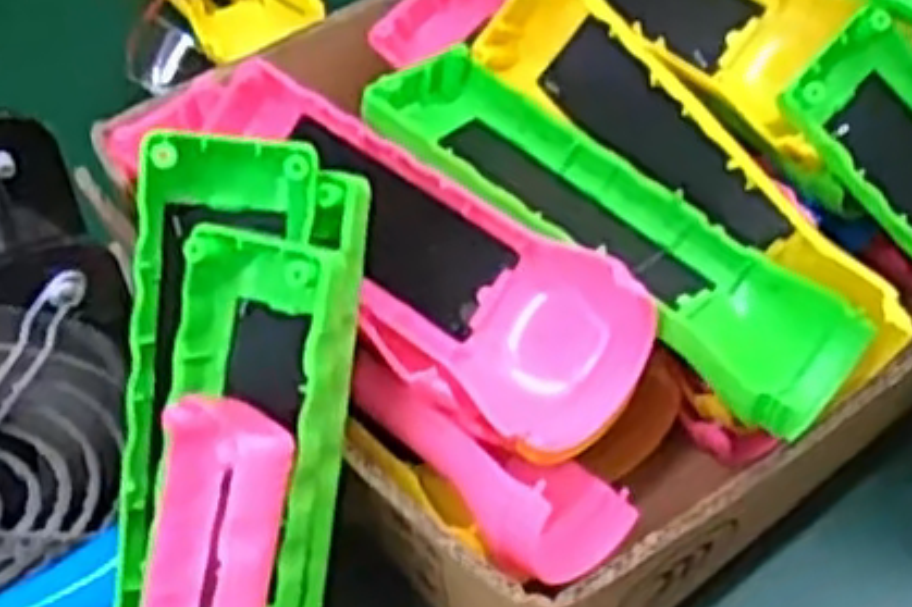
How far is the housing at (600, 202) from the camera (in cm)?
37.7
